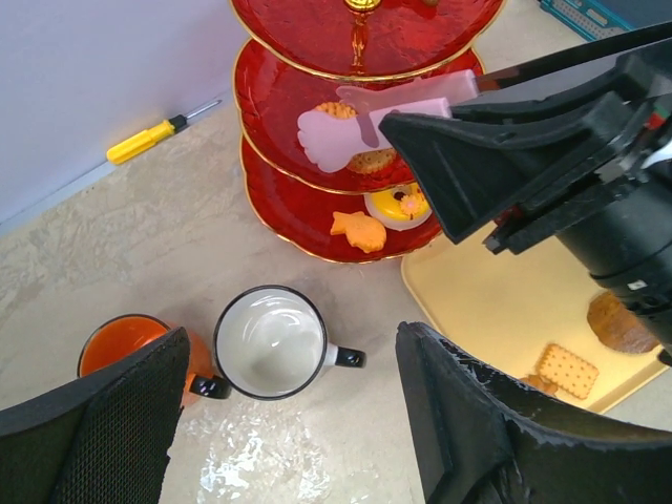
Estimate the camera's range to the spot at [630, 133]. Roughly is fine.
158 mm.
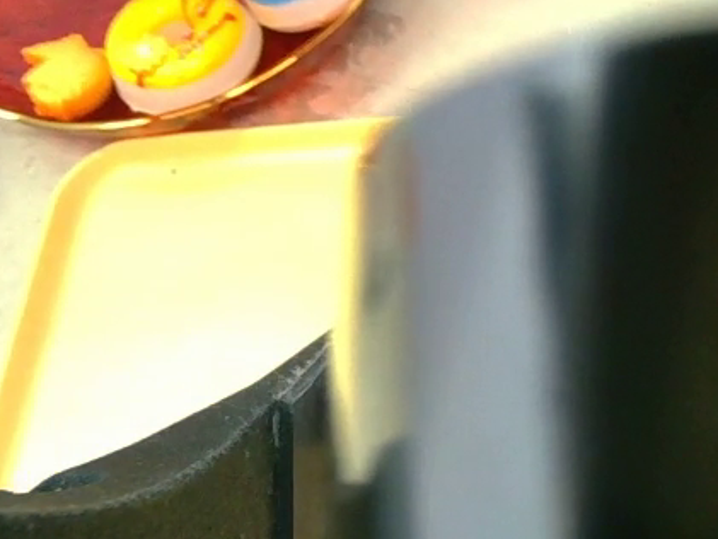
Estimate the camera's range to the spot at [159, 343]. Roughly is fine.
314 mm.
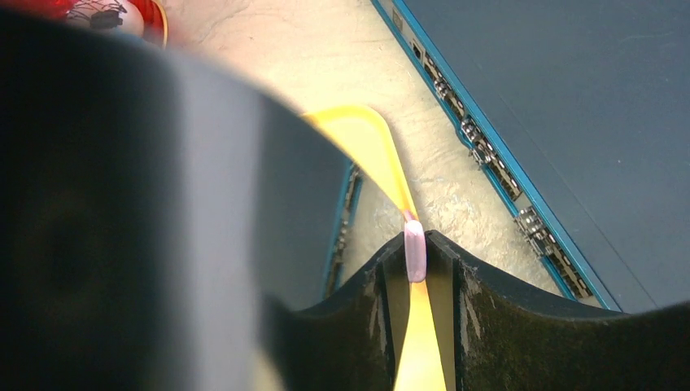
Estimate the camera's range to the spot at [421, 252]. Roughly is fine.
125 mm.
